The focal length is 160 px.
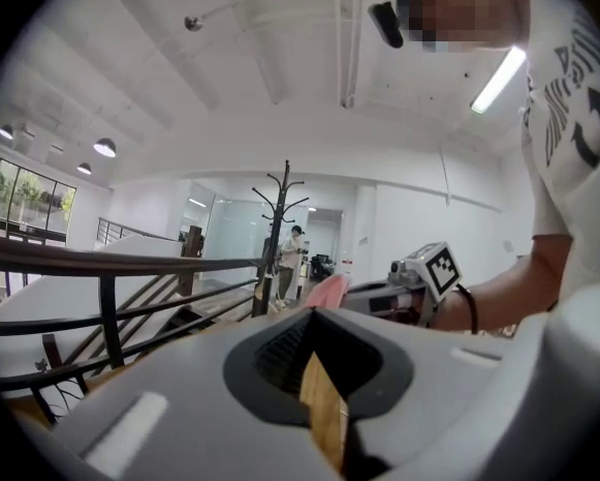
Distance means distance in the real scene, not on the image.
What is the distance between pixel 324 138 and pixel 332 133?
13.2cm

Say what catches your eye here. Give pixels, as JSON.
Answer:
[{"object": "black railing", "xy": [100, 266]}]

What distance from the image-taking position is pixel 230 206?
4.304 metres

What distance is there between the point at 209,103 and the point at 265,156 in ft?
6.776

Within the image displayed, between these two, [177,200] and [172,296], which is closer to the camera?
[172,296]

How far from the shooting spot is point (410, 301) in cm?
17.9

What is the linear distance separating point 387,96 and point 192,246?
12.604ft

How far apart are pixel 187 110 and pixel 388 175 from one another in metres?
4.153

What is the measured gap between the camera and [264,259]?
1.805m

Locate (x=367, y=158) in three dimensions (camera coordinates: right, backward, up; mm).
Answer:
(882, -1790, 1077)

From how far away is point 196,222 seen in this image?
3815mm

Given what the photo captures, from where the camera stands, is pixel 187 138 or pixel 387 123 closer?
pixel 387 123

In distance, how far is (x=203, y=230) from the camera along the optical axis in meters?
4.010

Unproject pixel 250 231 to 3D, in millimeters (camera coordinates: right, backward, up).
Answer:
(-1343, -4111, 246)

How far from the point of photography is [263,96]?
2122 millimetres

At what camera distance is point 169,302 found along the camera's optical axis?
634mm

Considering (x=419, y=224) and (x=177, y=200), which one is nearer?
(x=419, y=224)

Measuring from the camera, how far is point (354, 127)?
1.881m
